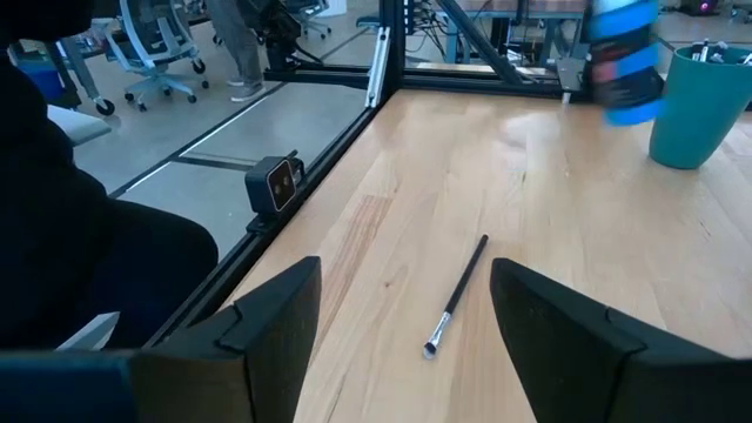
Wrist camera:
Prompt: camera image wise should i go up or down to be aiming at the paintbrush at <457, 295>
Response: Down.

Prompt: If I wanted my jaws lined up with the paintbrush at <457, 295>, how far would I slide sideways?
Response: 5.6 cm right.

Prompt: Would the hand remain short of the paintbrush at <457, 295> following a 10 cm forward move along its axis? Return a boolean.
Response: True

